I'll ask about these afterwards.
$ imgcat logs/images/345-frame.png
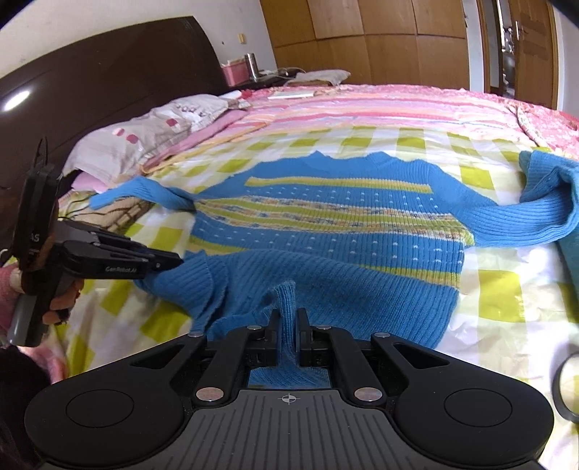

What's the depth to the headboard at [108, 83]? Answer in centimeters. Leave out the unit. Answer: 78.8
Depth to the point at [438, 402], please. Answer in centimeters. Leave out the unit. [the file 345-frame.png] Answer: 4.8
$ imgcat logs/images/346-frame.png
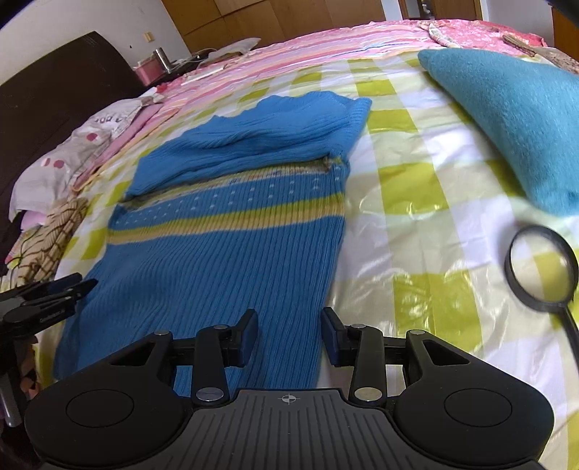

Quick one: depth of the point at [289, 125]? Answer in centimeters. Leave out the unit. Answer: 27.6
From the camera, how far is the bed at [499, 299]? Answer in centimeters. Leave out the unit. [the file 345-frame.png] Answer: 20.0
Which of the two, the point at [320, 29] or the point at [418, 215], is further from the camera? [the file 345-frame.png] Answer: point at [320, 29]
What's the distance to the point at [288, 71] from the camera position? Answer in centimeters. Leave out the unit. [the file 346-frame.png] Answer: 54.3
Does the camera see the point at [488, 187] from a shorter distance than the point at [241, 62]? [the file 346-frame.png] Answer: yes
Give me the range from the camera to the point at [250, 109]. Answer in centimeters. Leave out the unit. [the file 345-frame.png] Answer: 103.5
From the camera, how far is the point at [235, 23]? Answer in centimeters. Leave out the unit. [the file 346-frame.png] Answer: 162.8
